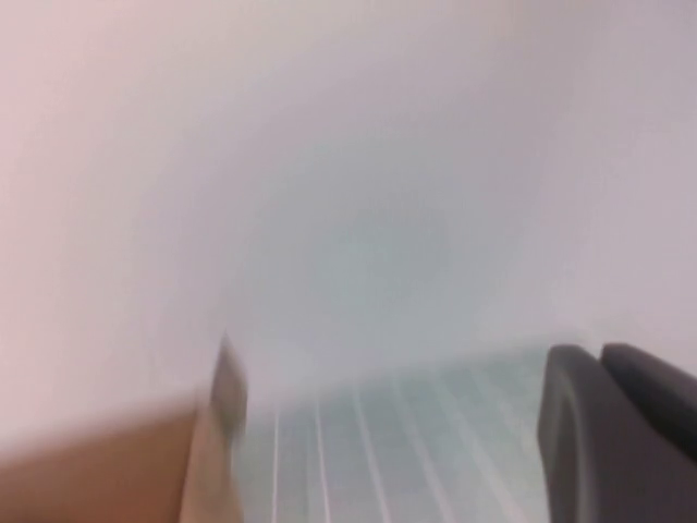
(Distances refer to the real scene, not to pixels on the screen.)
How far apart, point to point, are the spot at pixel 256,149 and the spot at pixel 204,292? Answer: approximately 12.1 cm
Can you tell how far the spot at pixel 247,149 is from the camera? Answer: approximately 47.4 cm
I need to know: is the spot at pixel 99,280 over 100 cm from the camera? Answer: nope
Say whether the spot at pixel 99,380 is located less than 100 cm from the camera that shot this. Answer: yep
